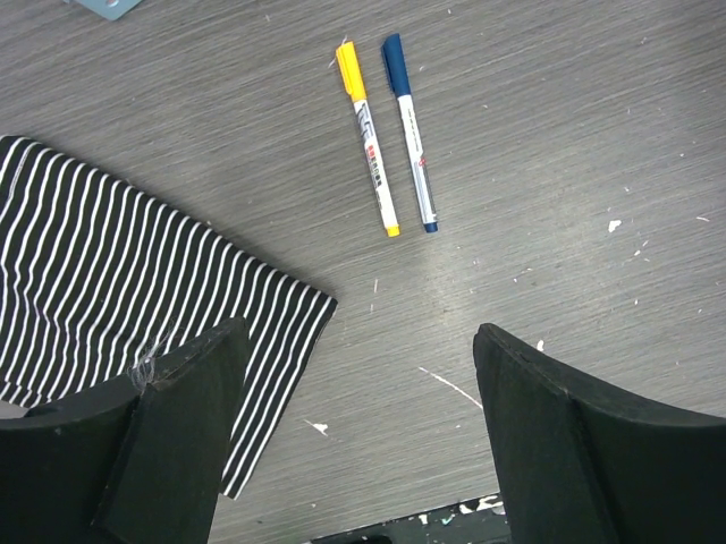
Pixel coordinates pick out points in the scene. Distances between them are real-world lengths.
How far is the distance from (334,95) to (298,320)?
0.552ft

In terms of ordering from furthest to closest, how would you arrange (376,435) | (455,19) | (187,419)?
(376,435) > (455,19) > (187,419)

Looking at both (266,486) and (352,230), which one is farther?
(266,486)

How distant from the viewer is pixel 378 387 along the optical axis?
36.1 cm

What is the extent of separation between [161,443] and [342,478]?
1.041 feet

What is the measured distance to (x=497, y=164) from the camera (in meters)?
0.328

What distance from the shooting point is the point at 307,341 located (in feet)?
1.120

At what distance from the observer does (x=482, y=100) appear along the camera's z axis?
32.1cm

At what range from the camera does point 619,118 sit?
0.319 m

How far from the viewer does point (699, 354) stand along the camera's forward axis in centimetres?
34.5

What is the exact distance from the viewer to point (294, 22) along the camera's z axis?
1.041 feet

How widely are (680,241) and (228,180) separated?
0.344m

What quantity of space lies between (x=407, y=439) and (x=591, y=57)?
0.322 metres

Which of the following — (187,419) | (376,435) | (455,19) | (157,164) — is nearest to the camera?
(187,419)

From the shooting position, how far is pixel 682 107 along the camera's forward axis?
1.035ft

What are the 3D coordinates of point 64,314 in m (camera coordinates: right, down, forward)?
(-0.235, 0.032, 0.345)

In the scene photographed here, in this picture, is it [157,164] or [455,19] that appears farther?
[157,164]

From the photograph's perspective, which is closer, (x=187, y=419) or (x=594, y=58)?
(x=187, y=419)

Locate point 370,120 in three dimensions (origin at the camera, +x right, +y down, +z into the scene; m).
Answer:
(0.005, -0.110, 0.318)

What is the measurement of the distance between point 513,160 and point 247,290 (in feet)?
0.723

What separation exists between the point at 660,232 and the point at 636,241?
0.018 meters

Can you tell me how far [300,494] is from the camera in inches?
14.96

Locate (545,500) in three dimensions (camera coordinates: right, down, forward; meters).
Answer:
(0.039, 0.049, 0.095)
